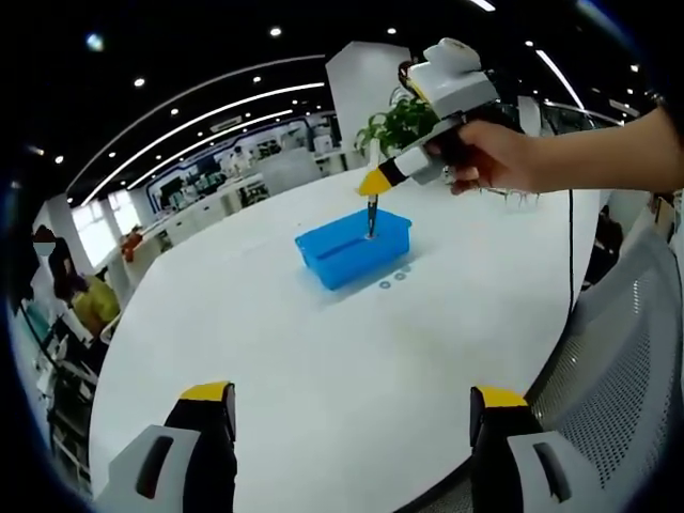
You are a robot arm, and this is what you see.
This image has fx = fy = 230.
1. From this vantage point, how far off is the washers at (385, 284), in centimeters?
That's 31.4 centimeters.
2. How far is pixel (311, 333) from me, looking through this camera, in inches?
It's about 10.5 inches away.
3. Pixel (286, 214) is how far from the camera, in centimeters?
69.0 centimeters, roughly.
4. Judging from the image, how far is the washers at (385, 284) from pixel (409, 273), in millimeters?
The distance is about 43 millimeters.
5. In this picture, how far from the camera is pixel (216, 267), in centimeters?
Depth: 48.9 centimeters.
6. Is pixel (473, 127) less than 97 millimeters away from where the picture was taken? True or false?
False.
